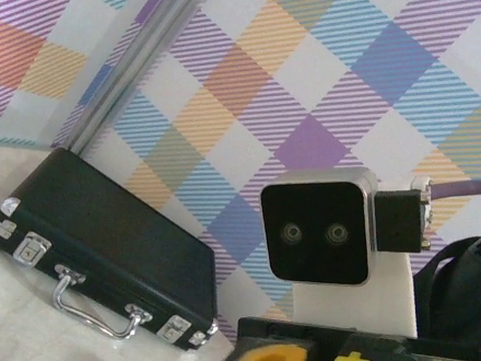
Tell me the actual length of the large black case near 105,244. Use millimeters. That's around 288 mm.
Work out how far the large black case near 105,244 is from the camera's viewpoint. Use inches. 20.6 in, roughly.
